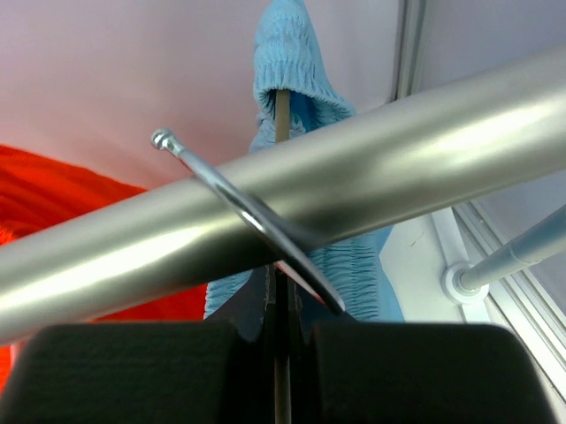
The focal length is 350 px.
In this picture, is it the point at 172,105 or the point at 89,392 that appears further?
the point at 172,105

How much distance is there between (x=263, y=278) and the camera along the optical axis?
11.0 cm

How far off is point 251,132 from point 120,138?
184 millimetres

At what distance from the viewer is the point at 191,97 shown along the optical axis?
1.359 feet

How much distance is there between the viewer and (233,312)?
84 mm

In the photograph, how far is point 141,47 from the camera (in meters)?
0.334

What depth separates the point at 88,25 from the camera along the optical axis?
296mm

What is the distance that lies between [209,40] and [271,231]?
1.108 feet

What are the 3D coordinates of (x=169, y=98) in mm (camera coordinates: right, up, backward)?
(-136, 136, -400)

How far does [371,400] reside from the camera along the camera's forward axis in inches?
1.16

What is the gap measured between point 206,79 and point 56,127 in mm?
169

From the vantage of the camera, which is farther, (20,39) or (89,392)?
(20,39)

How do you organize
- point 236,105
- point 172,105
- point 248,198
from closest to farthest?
point 248,198, point 172,105, point 236,105

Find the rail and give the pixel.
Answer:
(371, 176)

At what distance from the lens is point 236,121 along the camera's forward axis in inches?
19.12

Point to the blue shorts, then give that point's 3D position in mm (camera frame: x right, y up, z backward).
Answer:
(291, 62), at (2, 66, -149)

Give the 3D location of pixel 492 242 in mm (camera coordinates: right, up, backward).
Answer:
(301, -39, -503)

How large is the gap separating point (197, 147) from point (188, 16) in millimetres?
195

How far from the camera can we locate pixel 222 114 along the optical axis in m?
0.461
